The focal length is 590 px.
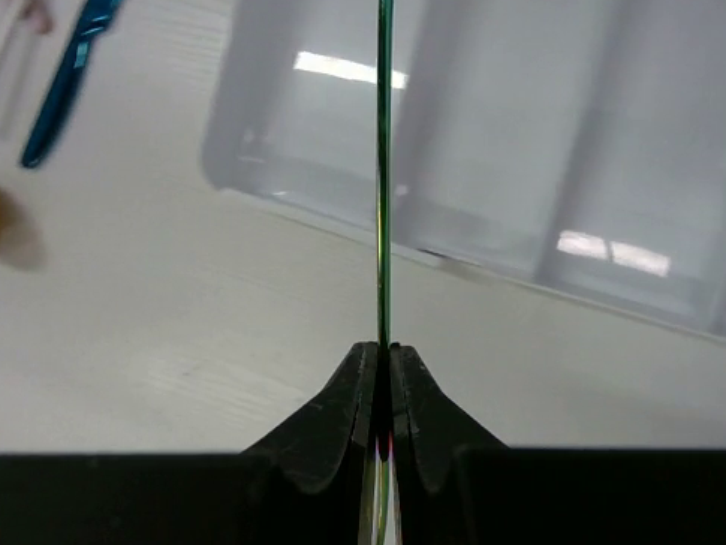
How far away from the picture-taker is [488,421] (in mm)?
319

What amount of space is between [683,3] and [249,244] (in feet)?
0.83

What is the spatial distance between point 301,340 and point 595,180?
181 millimetres

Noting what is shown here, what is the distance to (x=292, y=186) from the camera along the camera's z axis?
33.3 cm

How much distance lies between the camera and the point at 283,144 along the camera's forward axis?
33.1 cm

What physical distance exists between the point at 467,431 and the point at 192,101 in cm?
30.8

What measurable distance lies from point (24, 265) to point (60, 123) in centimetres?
9.7

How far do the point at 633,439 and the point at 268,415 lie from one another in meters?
0.20

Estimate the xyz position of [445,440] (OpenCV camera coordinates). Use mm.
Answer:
(12, 24, 83)

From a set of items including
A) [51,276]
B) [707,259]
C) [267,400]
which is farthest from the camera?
[51,276]

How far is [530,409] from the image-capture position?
31.2 centimetres

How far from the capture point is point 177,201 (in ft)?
1.17

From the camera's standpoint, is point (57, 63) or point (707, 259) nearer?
point (707, 259)

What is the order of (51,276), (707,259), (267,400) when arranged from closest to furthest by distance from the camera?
(707,259) → (267,400) → (51,276)

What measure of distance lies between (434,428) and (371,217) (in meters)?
0.24

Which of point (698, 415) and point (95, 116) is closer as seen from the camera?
point (698, 415)

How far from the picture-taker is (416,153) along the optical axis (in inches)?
12.24

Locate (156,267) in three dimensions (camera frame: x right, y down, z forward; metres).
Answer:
(-0.126, -0.003, 0.364)

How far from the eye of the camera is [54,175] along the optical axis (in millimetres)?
376

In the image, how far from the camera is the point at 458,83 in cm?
30.2

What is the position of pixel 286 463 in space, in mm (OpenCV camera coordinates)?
(-10, 24, 75)

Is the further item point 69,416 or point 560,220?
point 69,416

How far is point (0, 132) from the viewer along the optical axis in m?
0.38
